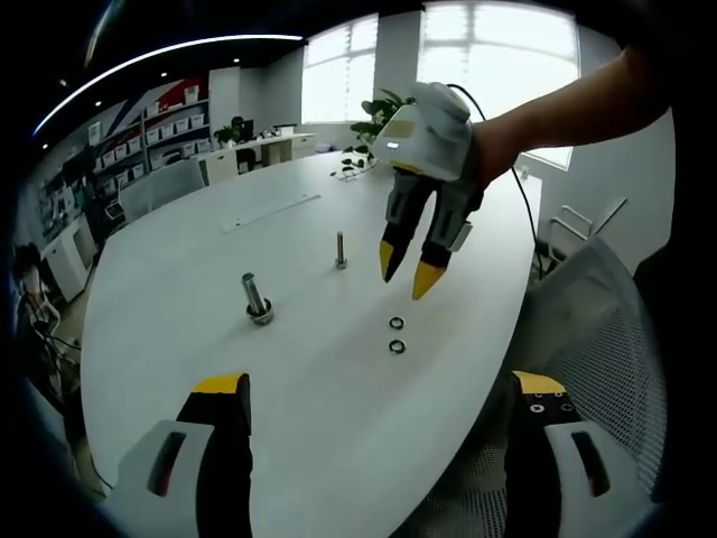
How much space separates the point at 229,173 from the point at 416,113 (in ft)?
9.251

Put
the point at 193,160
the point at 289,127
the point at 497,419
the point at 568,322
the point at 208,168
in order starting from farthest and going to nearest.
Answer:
the point at 289,127 > the point at 208,168 > the point at 193,160 > the point at 568,322 > the point at 497,419

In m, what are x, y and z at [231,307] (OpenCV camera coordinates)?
(-0.197, 0.047, 0.289)

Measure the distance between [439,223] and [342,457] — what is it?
8.93 inches

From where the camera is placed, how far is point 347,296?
1.056ft

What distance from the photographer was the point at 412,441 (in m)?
0.172

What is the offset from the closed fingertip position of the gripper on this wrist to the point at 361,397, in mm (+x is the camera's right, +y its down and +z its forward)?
(-13, 60, 92)

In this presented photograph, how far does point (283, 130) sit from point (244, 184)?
3.162 metres

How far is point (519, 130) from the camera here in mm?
169

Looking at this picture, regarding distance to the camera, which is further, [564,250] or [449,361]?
[564,250]

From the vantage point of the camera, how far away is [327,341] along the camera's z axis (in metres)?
0.260

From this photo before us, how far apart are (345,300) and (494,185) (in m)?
0.976

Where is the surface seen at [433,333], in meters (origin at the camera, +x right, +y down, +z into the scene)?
(0.074, 0.071, 0.274)

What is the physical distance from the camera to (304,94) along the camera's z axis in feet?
9.995

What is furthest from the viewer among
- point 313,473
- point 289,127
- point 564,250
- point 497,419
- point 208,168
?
point 289,127

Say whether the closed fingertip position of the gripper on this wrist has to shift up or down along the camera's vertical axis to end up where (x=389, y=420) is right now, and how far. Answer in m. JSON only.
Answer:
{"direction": "down", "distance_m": 0.076}

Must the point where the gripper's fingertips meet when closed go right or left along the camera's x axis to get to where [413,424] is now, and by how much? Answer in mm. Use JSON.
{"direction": "right", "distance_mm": 36}

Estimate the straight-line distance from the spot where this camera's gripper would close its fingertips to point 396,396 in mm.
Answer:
113

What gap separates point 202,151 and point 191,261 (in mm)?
4447

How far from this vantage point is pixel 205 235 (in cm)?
45.3

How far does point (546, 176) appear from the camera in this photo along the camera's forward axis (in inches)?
64.12

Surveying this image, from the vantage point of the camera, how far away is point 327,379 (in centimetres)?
22.1

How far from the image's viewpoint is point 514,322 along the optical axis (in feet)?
0.942

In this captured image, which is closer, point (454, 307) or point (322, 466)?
point (322, 466)

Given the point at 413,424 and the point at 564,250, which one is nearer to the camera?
the point at 413,424

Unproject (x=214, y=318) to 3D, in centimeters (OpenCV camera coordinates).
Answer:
(-21.4, 6.1, 26.9)

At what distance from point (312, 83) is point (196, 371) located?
13.903ft
